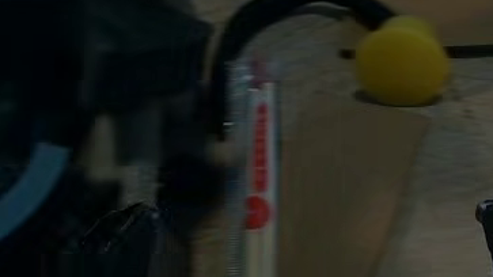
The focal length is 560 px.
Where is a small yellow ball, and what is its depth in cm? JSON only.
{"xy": [401, 60], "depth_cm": 18.0}
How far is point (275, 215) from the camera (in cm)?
17.6
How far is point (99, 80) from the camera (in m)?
0.130
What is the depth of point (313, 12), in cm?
22.1
